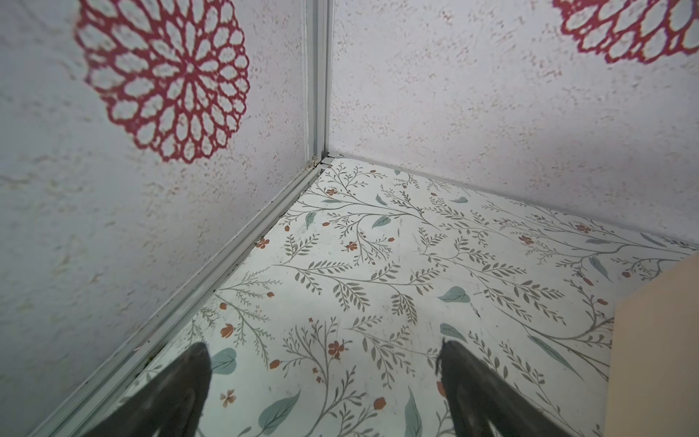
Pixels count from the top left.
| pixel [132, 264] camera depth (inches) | 9 |
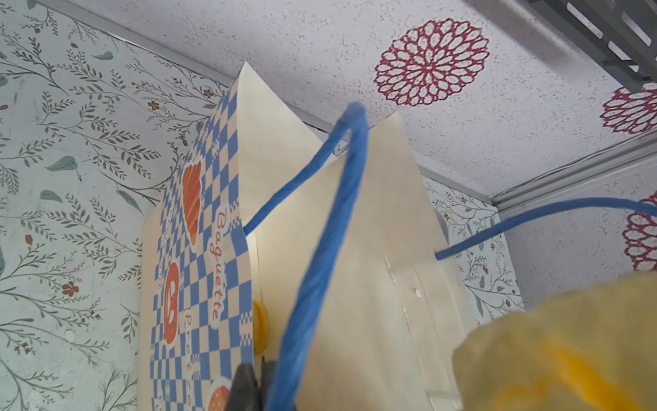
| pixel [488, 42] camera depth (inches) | 22 |
